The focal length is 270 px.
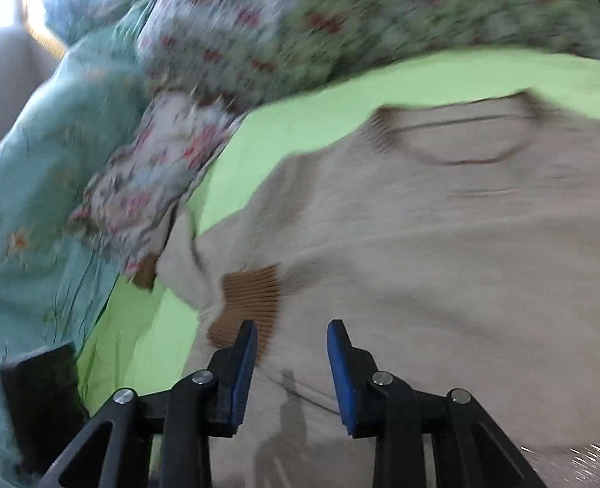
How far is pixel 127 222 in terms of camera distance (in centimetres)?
44.3

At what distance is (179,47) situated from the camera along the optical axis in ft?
1.205

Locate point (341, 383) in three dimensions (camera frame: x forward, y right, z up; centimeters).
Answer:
(8.3, 1.5, -4.8)

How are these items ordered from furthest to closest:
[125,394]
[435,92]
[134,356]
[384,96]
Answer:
[134,356], [384,96], [435,92], [125,394]

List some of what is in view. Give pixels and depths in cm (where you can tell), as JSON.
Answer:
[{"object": "brown cuff", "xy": [250, 294]}, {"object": "sweater", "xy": [446, 255], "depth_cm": 13.5}, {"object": "sheet", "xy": [337, 103], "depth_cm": 30.0}, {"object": "teal blanket", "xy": [33, 190]}, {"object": "floral pillow", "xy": [155, 181], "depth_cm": 43.5}]

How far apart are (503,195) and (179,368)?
1.129ft

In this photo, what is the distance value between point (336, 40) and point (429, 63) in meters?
0.129

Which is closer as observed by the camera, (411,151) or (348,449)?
(348,449)

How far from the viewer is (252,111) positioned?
434mm

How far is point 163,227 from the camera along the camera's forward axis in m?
0.447

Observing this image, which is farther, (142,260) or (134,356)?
(142,260)

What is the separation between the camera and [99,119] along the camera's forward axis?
1.318ft

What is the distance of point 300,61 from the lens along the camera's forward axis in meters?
0.329

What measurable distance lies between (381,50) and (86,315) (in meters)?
0.707

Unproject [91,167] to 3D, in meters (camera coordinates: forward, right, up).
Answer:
(0.421, -0.431, 0.169)

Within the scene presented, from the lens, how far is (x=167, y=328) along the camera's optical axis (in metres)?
0.318

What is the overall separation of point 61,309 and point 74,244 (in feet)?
0.464

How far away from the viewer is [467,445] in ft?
0.152
